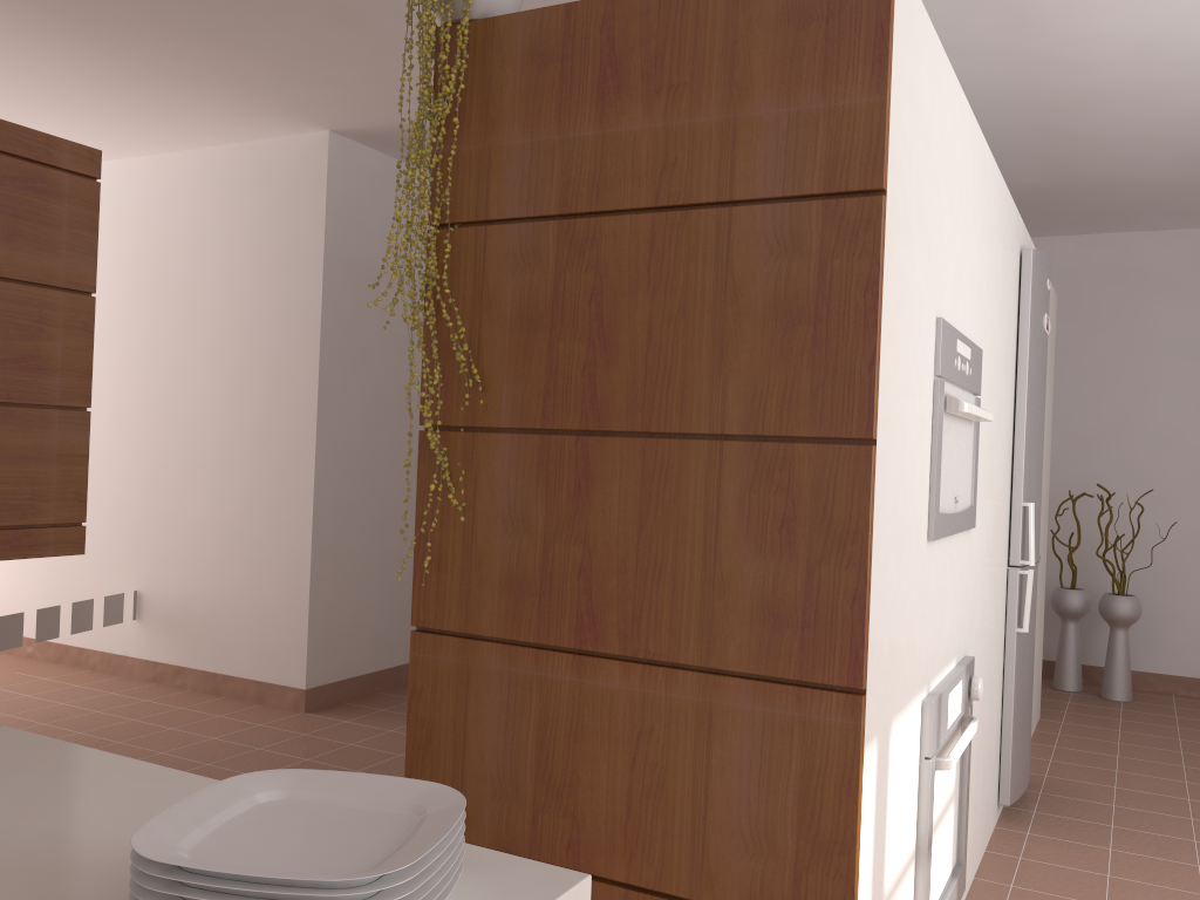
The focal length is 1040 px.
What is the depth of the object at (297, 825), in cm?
81.5
